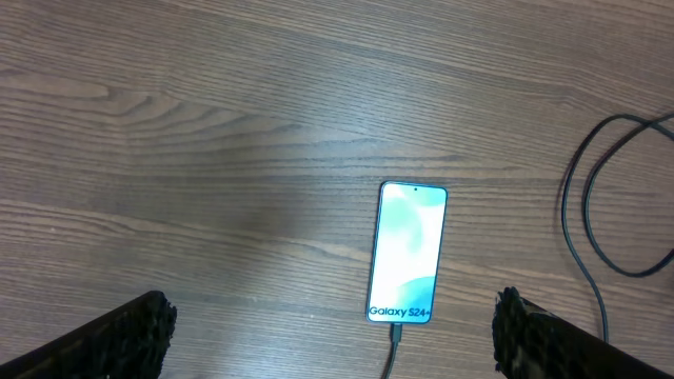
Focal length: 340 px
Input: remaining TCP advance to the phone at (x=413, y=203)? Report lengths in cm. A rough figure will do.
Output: 26 cm in the pointing direction.
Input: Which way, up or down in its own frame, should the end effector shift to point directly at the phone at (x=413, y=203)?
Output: In the gripper's own frame, pointing straight at the phone at (x=413, y=203) requires the gripper to move down.
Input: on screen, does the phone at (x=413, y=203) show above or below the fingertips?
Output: The phone at (x=413, y=203) appears above the fingertips in the image.
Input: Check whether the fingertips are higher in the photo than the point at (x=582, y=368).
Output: Yes.
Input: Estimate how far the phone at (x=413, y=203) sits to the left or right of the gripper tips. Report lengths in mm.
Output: 82 mm to the right to line up with the phone at (x=413, y=203).
